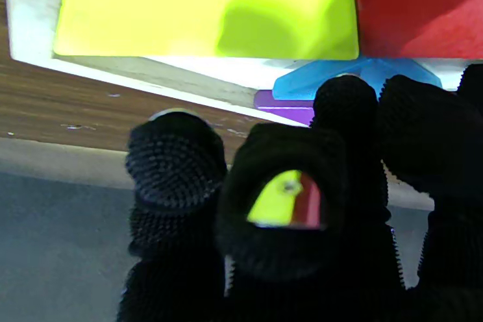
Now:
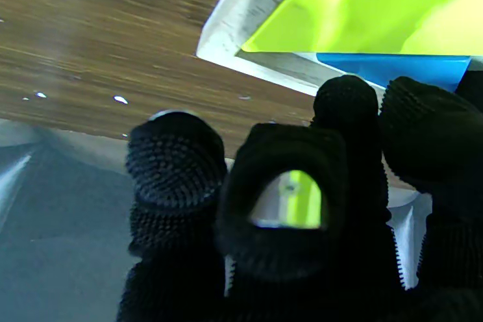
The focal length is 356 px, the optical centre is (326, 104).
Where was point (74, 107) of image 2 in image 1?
out of view
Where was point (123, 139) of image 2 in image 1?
[13, 138]
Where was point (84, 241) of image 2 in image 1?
out of view
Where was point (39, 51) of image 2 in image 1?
out of view
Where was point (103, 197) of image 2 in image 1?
out of view
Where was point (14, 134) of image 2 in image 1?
out of view
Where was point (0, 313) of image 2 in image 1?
out of view
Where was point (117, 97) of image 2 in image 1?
out of view
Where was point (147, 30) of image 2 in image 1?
out of view
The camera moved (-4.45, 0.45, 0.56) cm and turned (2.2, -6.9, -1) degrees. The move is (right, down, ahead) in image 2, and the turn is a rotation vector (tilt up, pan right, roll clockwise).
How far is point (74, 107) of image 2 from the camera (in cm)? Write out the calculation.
In image 1: out of view, so can't triangulate
Depth ≈ 23.3 cm
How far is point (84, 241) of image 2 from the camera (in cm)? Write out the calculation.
In image 1: out of view, so can't triangulate
Depth ≈ 30.0 cm
